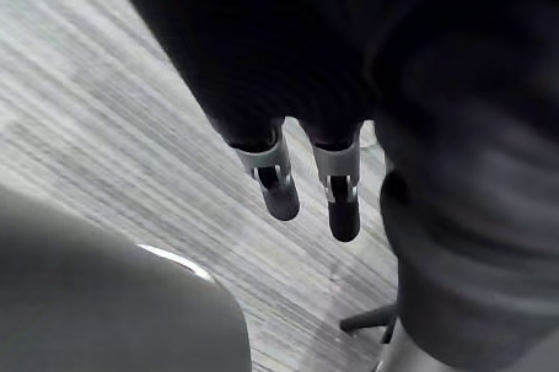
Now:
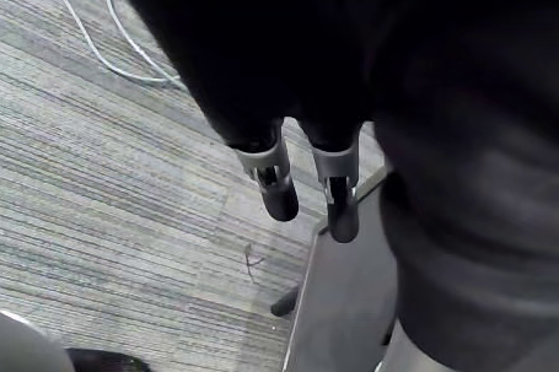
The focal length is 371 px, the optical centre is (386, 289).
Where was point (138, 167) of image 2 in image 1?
hidden
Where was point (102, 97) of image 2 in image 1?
hidden
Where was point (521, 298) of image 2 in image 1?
on the gripper
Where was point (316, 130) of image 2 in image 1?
on the gripper
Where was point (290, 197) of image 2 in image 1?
on the gripper
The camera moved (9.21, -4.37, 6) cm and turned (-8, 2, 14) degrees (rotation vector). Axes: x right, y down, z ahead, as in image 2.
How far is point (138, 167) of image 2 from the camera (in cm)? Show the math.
In image 1: hidden, so can't triangulate
Depth by eye ≈ 56.5 cm
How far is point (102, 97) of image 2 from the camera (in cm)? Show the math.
In image 1: hidden, so can't triangulate
Depth by eye ≈ 55.9 cm
